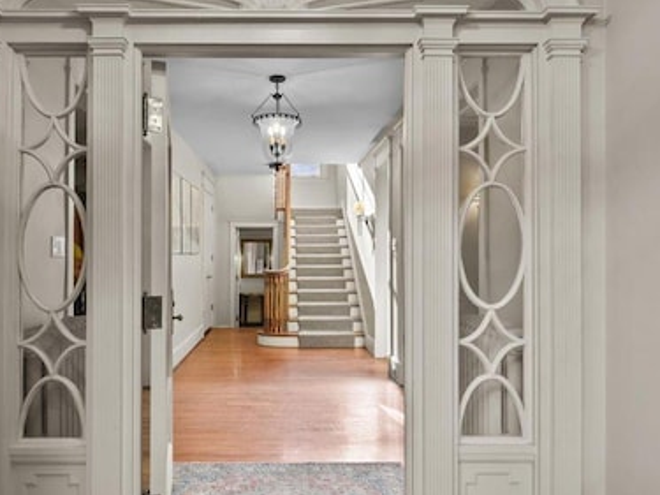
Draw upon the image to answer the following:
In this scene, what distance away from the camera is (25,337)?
2055 mm

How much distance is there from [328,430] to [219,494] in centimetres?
132

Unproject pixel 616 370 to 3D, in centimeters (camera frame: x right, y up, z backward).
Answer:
(98, -43, -207)

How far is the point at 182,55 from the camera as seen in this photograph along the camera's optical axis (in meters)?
2.12

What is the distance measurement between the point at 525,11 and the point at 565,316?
3.55ft

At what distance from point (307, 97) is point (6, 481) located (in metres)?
4.19

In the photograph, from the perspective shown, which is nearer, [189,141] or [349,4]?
[349,4]

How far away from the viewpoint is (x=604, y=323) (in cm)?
214

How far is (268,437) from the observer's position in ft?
13.1

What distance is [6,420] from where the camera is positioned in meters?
1.99

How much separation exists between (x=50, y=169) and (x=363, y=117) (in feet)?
14.6

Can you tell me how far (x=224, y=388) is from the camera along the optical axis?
5475 millimetres

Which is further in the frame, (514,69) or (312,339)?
(312,339)

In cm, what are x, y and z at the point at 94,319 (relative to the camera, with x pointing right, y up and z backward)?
(-82, -25, -199)

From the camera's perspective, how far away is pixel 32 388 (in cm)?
204

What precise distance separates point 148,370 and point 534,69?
1786mm

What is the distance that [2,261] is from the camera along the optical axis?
201 centimetres

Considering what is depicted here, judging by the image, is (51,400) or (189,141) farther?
(189,141)

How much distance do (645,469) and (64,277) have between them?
2091mm

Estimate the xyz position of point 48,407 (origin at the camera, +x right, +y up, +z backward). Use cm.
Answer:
(-102, -58, -207)

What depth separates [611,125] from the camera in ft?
6.92
